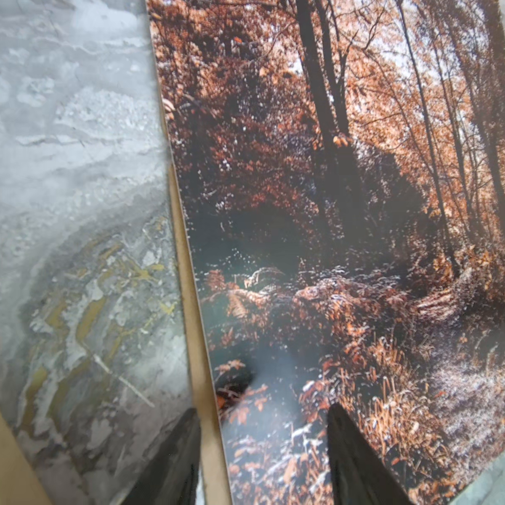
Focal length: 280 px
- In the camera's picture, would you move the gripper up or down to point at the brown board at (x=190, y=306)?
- up
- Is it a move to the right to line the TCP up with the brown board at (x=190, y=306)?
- no
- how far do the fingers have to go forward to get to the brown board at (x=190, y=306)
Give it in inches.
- roughly 1.1 inches
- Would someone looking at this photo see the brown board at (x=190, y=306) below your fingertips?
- no
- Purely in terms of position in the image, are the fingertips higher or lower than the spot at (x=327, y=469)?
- higher
